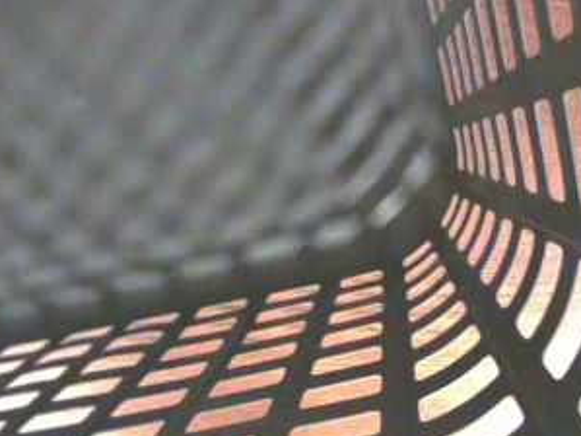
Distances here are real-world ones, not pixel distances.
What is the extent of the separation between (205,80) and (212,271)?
96 mm

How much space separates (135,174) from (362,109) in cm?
12.1

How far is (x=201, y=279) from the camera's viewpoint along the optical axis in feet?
1.100

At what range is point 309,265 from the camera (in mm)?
324

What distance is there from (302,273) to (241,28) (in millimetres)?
124

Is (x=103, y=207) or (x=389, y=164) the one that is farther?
(x=103, y=207)

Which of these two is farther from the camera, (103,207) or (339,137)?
(103,207)

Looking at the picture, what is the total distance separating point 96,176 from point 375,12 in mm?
164

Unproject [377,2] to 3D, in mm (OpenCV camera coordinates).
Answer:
(42, -101, 301)

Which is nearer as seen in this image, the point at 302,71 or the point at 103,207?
the point at 302,71

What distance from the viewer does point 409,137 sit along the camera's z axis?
0.306m

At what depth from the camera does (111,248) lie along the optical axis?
1.121 feet

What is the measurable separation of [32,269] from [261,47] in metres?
0.171

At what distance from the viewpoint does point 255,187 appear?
0.325 m

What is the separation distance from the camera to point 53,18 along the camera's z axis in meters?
0.331

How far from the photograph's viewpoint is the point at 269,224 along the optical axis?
32.6 centimetres

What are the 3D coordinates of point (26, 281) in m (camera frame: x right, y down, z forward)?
(-0.141, 0.035, 0.353)

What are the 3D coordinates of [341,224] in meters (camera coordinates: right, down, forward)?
(0.026, 0.004, 0.319)

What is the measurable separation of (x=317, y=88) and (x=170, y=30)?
0.257ft

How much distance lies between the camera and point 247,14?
31.4cm

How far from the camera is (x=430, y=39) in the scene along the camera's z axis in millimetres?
295
